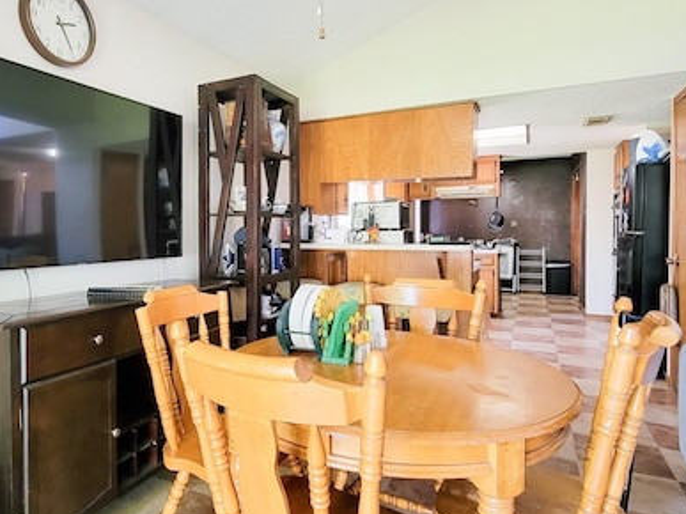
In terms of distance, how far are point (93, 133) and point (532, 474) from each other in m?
2.13

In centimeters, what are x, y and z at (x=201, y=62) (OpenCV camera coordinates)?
(-94, -126, 297)

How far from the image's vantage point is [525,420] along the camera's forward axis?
111 centimetres

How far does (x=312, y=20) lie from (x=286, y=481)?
2927 mm

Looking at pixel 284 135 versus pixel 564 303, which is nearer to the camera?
pixel 284 135

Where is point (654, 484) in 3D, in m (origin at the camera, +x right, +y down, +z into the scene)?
(1.39, 1.04, 2.45)

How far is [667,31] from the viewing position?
3.17m

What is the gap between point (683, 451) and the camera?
250 centimetres

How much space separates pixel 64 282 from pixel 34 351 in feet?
2.40

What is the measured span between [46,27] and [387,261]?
2.95m

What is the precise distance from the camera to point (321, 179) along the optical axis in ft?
13.8

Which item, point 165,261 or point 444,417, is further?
point 165,261

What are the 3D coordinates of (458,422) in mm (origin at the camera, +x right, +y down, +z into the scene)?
(235, 356, 1081)

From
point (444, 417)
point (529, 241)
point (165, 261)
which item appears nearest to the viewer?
point (444, 417)

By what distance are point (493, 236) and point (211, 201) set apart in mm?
7316

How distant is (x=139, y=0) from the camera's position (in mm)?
2392

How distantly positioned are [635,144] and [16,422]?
4.97 metres

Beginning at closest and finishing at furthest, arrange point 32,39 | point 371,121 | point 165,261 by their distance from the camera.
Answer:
point 32,39 → point 165,261 → point 371,121

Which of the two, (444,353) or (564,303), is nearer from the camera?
(444,353)

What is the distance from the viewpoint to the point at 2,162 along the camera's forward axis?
1615mm

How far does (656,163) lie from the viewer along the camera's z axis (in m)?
4.22

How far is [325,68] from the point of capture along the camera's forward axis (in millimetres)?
3994

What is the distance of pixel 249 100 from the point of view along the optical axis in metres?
2.75
